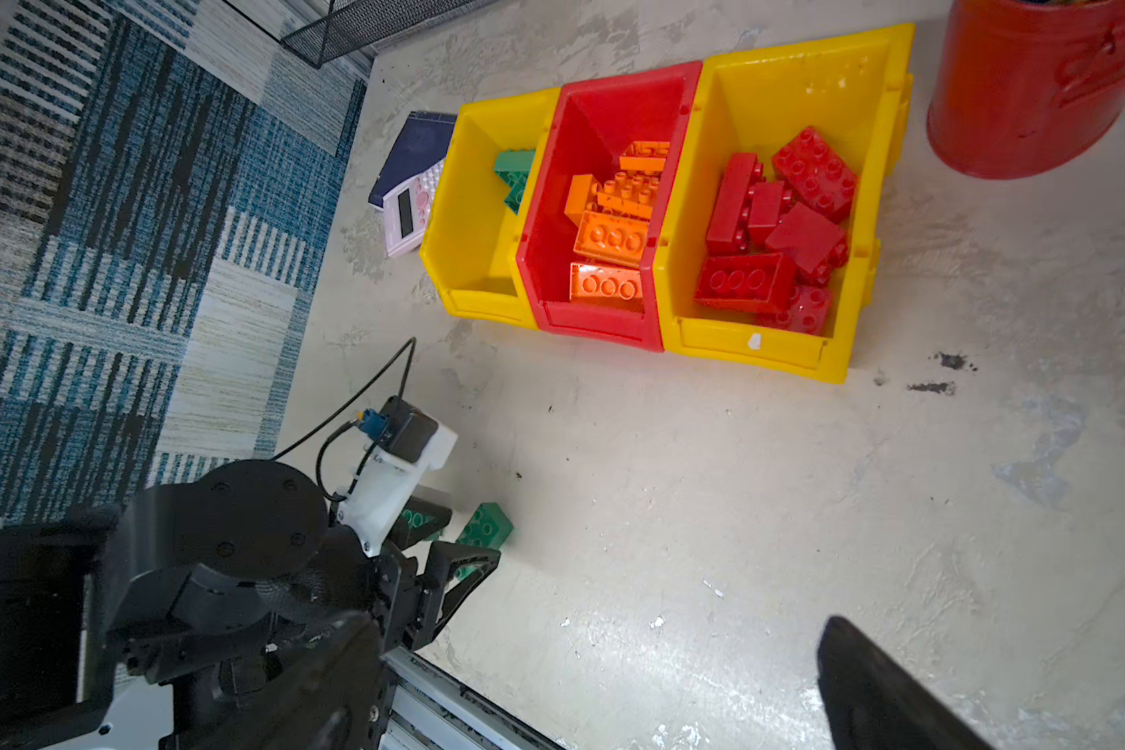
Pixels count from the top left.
[INFO] Euclidean the yellow bin at 834,85–the red bin at 1043,68 (inches): 4.0
[INFO] distant one of the red bin at 1043,68, the green lego at 487,529: green lego
[INFO] the yellow bin at 834,85 width (real) (inches): 4.7
[INFO] the yellow bin at 834,85 range from camera (inches): 11.0
